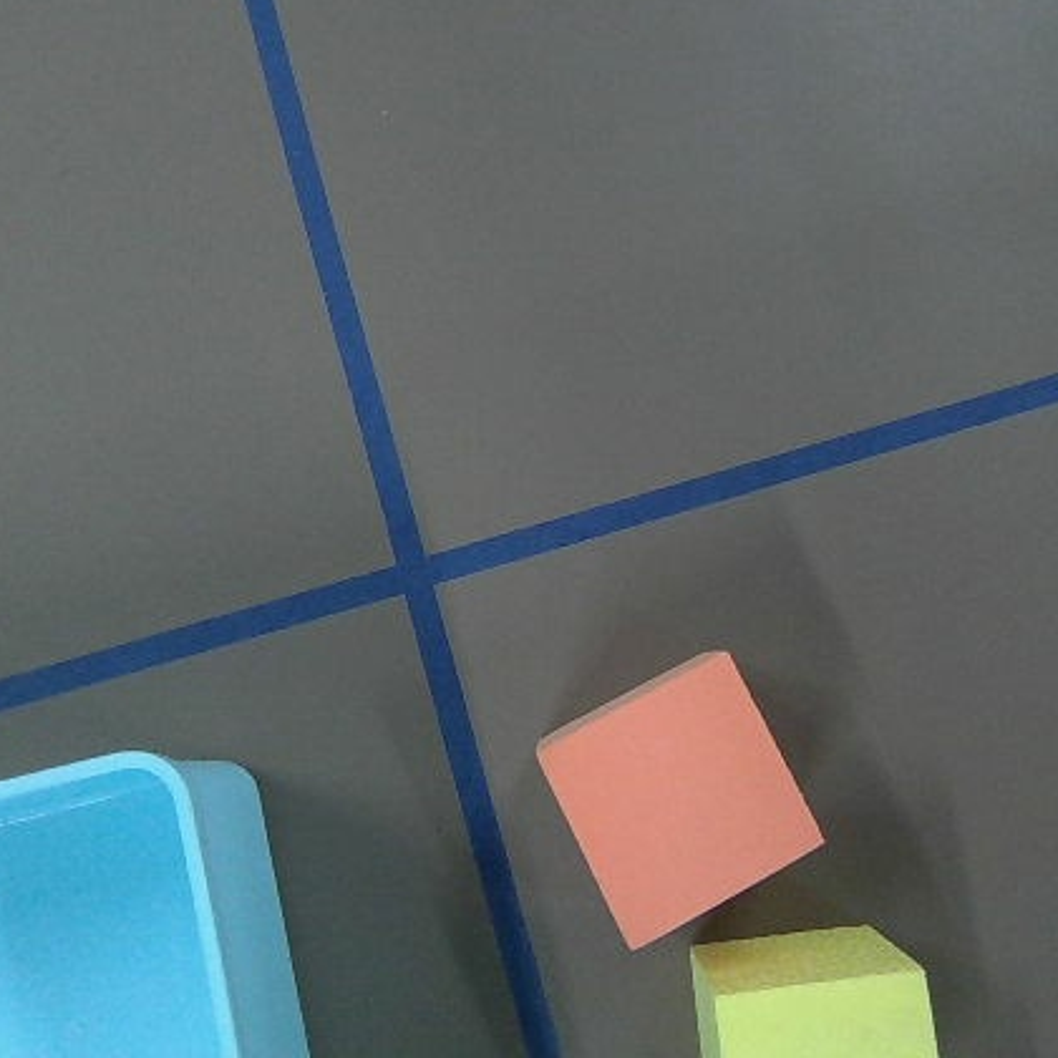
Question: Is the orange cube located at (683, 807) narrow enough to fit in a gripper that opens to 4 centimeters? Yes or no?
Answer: no

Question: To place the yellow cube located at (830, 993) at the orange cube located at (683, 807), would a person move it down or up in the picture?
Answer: up

